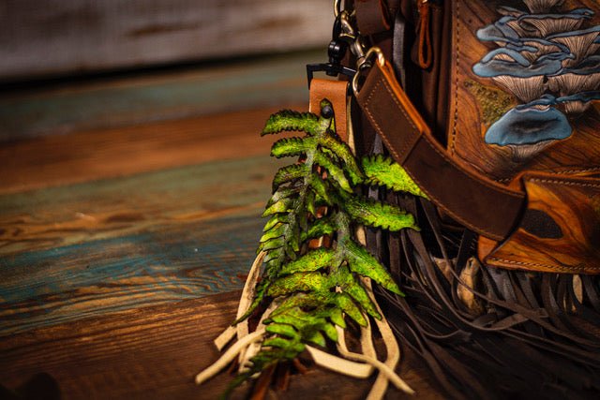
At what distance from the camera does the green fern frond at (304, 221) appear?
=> approximately 74.8 cm
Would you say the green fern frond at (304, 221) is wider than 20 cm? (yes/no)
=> no
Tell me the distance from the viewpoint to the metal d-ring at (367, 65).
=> approximately 75.2 cm
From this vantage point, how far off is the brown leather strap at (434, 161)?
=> approximately 72.6 cm
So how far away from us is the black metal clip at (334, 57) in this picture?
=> approximately 77.6 cm
